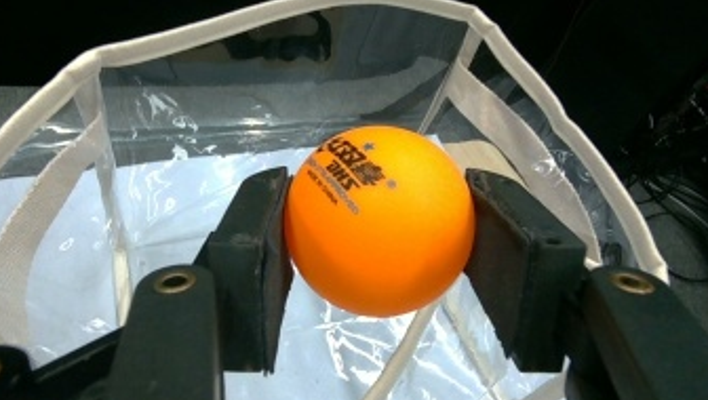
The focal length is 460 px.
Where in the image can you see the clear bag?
[209, 30]

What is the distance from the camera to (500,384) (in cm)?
35.6

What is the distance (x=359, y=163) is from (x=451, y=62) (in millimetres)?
241

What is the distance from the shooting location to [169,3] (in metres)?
1.046

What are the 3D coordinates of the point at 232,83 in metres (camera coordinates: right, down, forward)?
(-0.084, -0.081, 0.310)

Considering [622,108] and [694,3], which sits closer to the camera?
[694,3]

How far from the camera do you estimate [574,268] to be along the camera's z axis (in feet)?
0.244

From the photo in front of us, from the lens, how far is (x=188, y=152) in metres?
0.413

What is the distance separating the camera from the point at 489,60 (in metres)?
0.280

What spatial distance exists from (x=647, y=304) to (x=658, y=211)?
5.949 feet

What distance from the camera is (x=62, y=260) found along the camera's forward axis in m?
0.330

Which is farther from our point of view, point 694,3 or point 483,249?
point 694,3

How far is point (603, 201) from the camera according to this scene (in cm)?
22.5

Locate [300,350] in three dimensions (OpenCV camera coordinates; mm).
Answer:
(-39, 109, 335)

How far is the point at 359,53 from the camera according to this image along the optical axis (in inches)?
11.84

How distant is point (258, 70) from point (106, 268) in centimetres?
18.6

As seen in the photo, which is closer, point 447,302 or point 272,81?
point 272,81

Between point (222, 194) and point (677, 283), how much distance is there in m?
1.486
